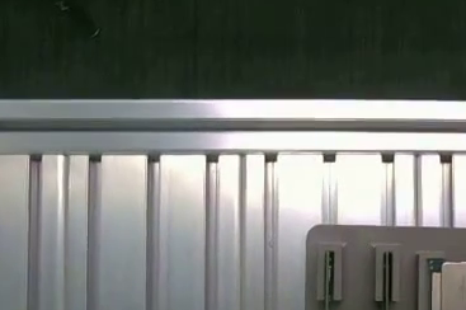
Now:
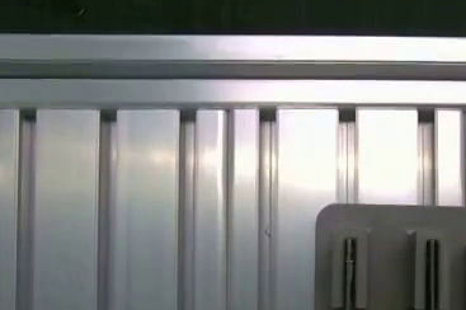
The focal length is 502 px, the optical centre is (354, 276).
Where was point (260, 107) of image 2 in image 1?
[265, 153]
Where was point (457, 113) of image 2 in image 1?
[411, 156]
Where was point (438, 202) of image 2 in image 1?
[396, 222]
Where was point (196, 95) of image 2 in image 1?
[218, 144]
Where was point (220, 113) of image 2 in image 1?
[236, 157]
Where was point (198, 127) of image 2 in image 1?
[220, 167]
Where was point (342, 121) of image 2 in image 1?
[325, 162]
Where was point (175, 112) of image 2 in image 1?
[203, 156]
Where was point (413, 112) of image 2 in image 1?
[378, 156]
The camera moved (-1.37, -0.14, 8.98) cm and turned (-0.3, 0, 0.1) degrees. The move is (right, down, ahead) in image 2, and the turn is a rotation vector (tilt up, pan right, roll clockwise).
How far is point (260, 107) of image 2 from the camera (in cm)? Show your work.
Same point in image 1: (265, 153)
Lens distortion: small
With the camera's turn undone = (265, 153) rotated by (0.3, 0, -0.1) degrees = (265, 150)
Shift in y = 150 - 107 = 43 px
Pixels from centre = 150 - 276 = -126 px
Depth = (focal length * move down - pixels from centre * move ahead) / shift = (502 * (-0.14) - (-126) * 8.98) / 43 = (-70.28 - (-1131.48)) / 43 = 1061.2 / 43 = 24.7 cm
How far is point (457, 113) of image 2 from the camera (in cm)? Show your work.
Same point in image 1: (411, 156)
Lens distortion: small
With the camera's turn undone = (411, 156) rotated by (0.3, 0, -0.1) degrees = (411, 153)
Shift in x = 411 - 457 = -46 px
Pixels from centre = 411 - 354 = 57 px
Depth = (focal length * move right - pixels from centre * move ahead) / shift = (502 * (-1.37) - 57 * 8.98) / (-46) = (-687.74 - 511.86) / (-46) = -1199.6 / (-46) = 26.1 cm
